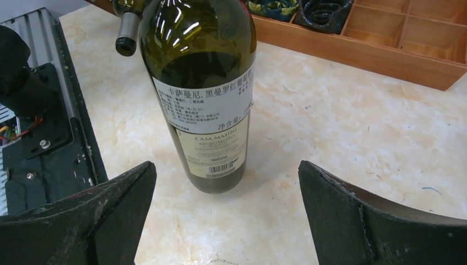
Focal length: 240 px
Input: Am I, at my fingertips, closer than 7 in to the bottle at <198, 32>? Write 1 for yes and 0 for no.
Output: 1
